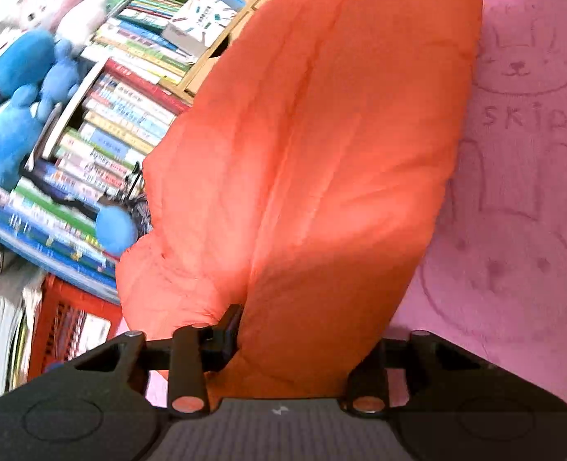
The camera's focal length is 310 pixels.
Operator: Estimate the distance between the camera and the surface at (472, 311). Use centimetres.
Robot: 10
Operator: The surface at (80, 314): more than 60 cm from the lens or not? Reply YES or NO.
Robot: NO
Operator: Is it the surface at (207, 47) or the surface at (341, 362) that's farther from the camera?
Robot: surface at (207, 47)
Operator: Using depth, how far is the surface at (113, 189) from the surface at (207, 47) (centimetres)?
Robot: 30
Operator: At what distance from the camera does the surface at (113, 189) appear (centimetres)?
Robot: 45
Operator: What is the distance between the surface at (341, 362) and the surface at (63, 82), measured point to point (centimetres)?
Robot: 57
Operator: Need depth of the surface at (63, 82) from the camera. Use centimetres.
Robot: 37
